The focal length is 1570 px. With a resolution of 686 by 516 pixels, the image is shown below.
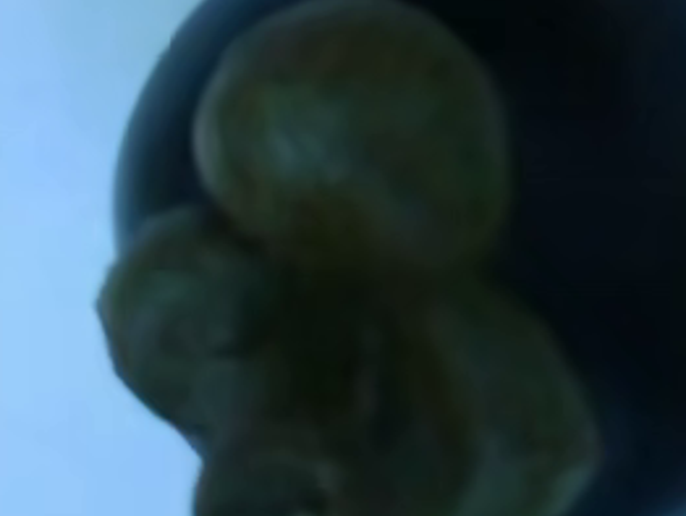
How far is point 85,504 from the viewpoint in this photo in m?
0.210

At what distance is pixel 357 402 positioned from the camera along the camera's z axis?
11.4cm

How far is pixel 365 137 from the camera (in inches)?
4.51

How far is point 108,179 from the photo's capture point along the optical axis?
0.189m

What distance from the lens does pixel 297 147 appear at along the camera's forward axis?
11.5cm

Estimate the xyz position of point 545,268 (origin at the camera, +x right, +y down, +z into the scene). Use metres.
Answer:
(0.016, 0.001, 0.122)

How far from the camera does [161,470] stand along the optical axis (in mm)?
206

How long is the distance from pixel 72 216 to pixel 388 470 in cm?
8.9

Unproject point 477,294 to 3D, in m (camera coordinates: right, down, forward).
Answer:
(0.010, 0.003, 0.118)

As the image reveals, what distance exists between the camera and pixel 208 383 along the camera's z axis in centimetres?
11.7

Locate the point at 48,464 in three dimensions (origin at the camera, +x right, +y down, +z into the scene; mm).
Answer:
(-37, 26, 208)

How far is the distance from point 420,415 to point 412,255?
0.012 meters

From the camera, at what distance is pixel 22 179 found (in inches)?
7.51

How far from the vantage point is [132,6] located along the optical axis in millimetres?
179
